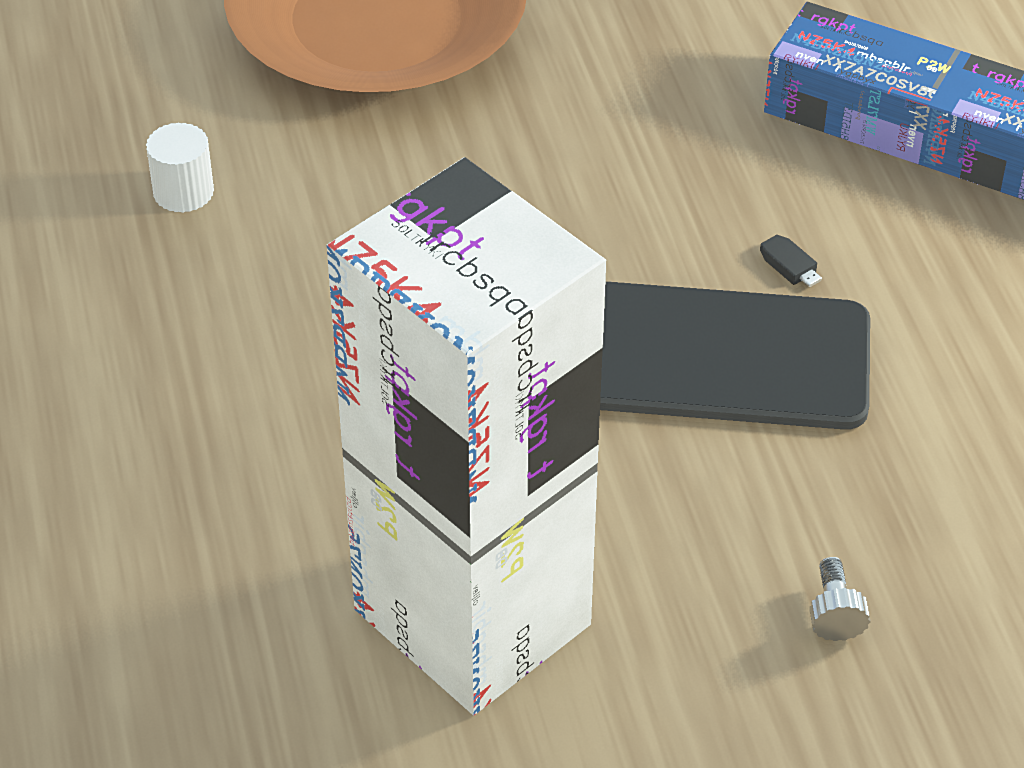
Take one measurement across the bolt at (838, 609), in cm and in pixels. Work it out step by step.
Actual size: about 3.6 cm
Edge pixels: (829, 557), (844, 640)
Size in the image = sqrt((844 - 829)^2 + (640 - 557)^2) = 84 px
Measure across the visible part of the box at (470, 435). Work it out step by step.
Actual size: about 10.0 cm
Edge pixels: (342, 446), (598, 426)
Size in the image = sqrt((598 - 342)^2 + (446 - 426)^2) = 257 px
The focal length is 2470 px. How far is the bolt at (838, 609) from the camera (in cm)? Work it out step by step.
Depth = focal length * actual size / size in the image = 2470 * 3.6 / 84 = 105.9 cm
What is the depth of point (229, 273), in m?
1.168
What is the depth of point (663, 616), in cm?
103.3
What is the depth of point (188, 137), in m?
1.185
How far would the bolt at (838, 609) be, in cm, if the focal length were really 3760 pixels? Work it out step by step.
Depth = focal length * actual size / size in the image = 3760 * 3.6 / 84 = 161.1 cm
